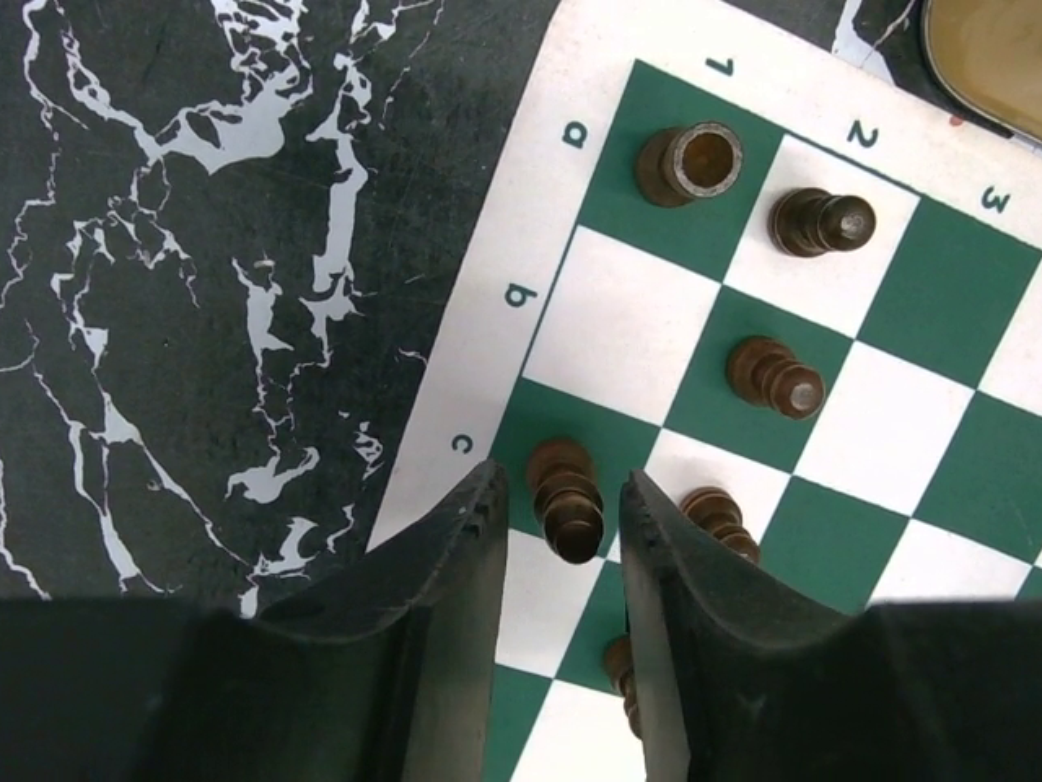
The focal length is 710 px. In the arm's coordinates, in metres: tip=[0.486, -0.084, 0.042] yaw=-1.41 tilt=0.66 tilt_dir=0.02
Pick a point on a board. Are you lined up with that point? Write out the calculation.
Board: at (1028, 460)
Going straight down, the gripper lands at: (560, 481)
Error right in the image ~ 0.126 m
Error up in the image ~ -0.006 m (measured parallel to the ground, though from here the point appears above the landing spot)
Image right, in the arm's axes = (cos(yaw), sin(yaw)) = (cos(-1.41), sin(-1.41)) = (0.160, -0.987)
Image up, in the arm's axes = (-sin(yaw), cos(yaw)) = (0.987, 0.160)
Move = error right * image right + error up * image up = 0.126 * (0.160, -0.987) + (-0.006) * (0.987, 0.160) = (0.014, -0.125) m
New position = tip + move = (0.486, -0.084) + (0.014, -0.125) = (0.500, -0.209) m
Length of the move = sqrt(0.014**2 + (-0.125)**2) = 0.126 m
Lined up (within 0.02 m)? 0.126 >= 0.02, so no
